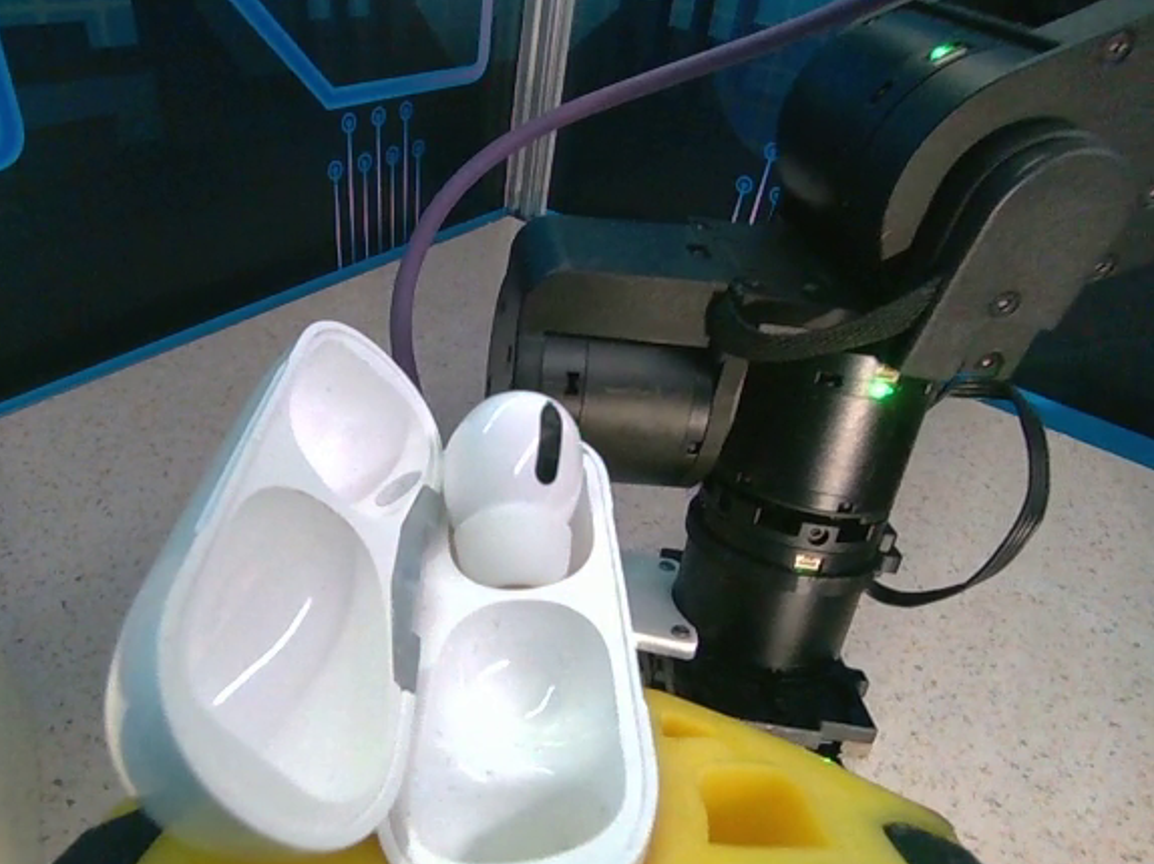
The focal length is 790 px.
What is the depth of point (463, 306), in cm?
71.2
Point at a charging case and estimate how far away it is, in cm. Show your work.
Location: (320, 688)
Edges: (172, 536), (656, 780)
Apparent size = √((656 - 172)² + (780 - 536)²) = 542 px
Actual size ≈ 4.0 cm
Distance from the camera = focal length · actual size / apparent size = 790 · 4.0 / 542 = 5.8 cm
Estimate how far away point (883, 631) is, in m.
0.45
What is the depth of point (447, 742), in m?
0.06
